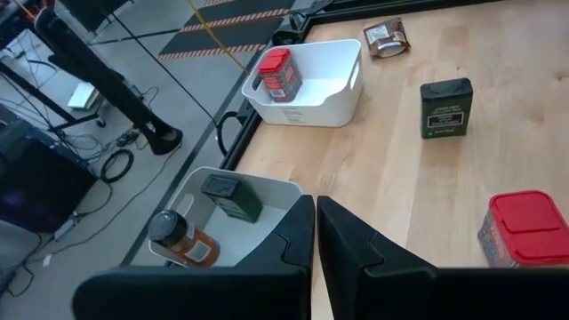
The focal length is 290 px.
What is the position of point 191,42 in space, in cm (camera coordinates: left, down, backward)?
(100.6, -127.3, -302.3)

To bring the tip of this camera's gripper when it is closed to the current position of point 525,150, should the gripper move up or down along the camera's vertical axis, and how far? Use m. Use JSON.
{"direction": "up", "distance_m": 0.035}

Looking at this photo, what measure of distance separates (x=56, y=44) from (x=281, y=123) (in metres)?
1.570

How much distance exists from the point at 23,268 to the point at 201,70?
1933 mm

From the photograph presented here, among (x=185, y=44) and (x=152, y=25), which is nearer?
(x=185, y=44)

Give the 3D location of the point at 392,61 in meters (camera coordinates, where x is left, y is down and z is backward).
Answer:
(-0.201, -0.193, -0.547)

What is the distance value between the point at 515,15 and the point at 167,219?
66.2cm

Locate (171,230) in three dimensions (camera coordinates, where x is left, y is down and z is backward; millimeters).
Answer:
(140, 82, -348)

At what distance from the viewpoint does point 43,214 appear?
6.212 feet

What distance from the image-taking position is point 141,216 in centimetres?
174.9

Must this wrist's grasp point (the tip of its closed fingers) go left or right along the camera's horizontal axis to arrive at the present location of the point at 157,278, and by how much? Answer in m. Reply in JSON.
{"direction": "left", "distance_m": 0.026}

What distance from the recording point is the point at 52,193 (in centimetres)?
192.9

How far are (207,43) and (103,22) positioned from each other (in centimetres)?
248.3

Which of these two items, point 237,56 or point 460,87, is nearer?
point 460,87

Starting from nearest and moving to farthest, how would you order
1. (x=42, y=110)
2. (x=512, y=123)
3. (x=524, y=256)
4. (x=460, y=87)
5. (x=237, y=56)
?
(x=524, y=256) < (x=460, y=87) < (x=512, y=123) < (x=237, y=56) < (x=42, y=110)

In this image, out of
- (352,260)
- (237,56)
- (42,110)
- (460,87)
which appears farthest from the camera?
(42,110)

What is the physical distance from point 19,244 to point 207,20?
8.627 ft

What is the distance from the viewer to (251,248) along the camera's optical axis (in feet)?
1.359

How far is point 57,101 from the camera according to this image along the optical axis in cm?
286.8

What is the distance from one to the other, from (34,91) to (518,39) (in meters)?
3.128

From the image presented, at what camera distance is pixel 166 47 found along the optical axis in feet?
10.430

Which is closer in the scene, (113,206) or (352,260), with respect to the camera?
(352,260)

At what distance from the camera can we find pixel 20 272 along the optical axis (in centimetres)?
184.3

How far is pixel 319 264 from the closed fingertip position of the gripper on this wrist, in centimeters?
28.5

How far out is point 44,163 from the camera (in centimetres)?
188.4

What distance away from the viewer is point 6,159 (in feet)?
5.652

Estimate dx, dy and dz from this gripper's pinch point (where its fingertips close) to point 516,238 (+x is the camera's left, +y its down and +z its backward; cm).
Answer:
(-18.4, 4.5, -13.2)
